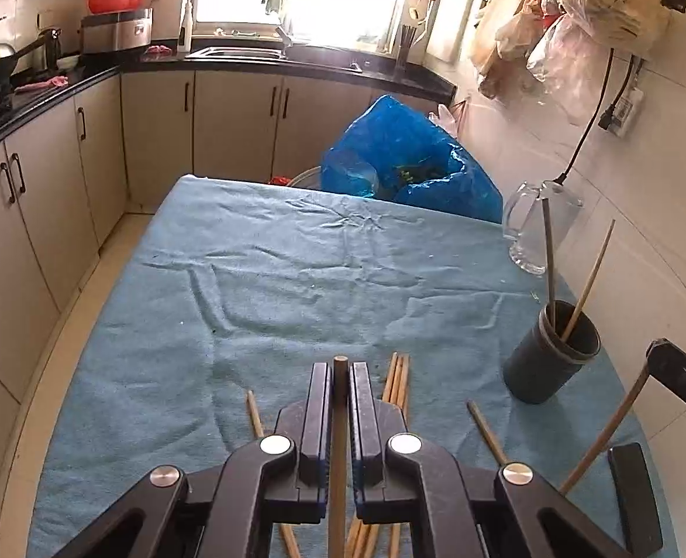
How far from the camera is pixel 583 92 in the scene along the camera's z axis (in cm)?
58.0

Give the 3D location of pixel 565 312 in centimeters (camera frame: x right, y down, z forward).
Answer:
(25.7, 3.8, 35.8)

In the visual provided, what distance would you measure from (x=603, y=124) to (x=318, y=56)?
47.79 inches

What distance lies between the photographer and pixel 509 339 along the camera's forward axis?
0.44m

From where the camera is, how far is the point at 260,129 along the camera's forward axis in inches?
55.34

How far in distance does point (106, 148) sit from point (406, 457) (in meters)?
1.63

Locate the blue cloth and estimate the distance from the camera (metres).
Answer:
(227, 299), 0.393 metres

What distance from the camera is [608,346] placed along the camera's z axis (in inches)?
22.13

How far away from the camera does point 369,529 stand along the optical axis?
237 millimetres

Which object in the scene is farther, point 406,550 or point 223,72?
point 223,72

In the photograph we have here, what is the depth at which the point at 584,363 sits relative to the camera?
307 mm

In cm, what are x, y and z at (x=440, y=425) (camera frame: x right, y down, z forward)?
(9.6, 14.5, 32.7)

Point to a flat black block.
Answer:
[635, 498]

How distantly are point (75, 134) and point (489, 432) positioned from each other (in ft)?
4.67

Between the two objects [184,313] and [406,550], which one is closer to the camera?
[406,550]

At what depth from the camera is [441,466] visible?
71mm

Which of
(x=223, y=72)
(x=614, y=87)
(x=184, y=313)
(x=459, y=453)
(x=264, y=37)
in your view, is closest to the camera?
(x=459, y=453)

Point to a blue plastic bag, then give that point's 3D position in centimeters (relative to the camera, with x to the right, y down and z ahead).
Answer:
[403,158], at (15.3, -30.5, 87.1)

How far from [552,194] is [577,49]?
1.364ft

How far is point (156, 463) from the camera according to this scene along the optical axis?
239 millimetres

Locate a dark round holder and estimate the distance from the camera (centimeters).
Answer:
(549, 360), 32.3 centimeters
